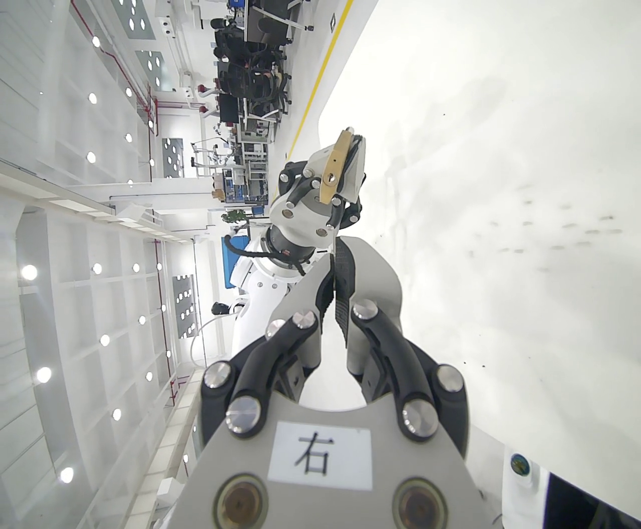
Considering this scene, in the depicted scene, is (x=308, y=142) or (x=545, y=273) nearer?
(x=545, y=273)

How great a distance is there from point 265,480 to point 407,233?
0.33 meters

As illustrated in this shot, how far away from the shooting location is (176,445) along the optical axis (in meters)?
4.35

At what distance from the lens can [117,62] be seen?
4.04m

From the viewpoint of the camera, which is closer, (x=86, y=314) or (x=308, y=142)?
(x=308, y=142)

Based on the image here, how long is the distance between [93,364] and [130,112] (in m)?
4.75

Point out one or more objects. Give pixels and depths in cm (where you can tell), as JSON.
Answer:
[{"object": "thin key blade", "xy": [332, 242]}, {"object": "padlock", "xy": [335, 162], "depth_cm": 18.1}]

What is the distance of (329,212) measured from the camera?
0.758ft

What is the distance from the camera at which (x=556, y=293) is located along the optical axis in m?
0.17

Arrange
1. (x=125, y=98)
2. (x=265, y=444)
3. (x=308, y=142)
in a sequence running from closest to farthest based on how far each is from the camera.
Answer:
(x=265, y=444) < (x=308, y=142) < (x=125, y=98)

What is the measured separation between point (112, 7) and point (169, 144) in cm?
250.6

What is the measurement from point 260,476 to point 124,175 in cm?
604.8

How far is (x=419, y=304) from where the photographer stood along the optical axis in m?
0.33

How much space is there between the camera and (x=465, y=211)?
0.802ft

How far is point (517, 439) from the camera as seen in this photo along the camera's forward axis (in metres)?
0.21

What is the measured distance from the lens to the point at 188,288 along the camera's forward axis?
5.69 m

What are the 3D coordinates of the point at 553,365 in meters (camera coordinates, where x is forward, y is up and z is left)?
(0.181, -0.092, -0.188)

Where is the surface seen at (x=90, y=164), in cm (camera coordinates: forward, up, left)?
(354.7, 138.4, 363.8)
